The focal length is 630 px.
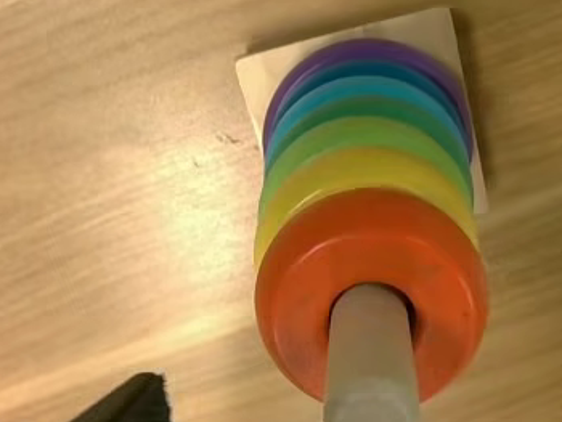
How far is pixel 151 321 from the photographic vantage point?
0.306 m

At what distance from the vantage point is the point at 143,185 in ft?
0.929

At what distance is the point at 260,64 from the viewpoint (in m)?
0.240

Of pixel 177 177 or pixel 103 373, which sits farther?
pixel 103 373

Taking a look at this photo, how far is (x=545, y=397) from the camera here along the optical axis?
11.69 inches

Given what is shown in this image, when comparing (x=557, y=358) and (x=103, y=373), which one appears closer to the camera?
(x=557, y=358)

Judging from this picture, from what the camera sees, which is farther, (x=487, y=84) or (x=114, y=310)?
(x=114, y=310)

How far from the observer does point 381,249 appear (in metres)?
0.140

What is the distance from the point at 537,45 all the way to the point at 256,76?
0.373ft

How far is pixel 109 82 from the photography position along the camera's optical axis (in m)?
0.269

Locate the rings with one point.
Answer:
(368, 223)

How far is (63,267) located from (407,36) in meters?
0.186

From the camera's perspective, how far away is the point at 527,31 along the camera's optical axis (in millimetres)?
240

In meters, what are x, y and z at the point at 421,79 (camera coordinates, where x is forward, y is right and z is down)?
(0.206, 0.047, -0.044)

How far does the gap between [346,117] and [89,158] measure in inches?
5.67

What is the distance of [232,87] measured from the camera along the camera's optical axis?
263 mm

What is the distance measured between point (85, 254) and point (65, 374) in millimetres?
66

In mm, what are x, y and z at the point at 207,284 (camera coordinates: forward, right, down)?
(296, -33, 34)
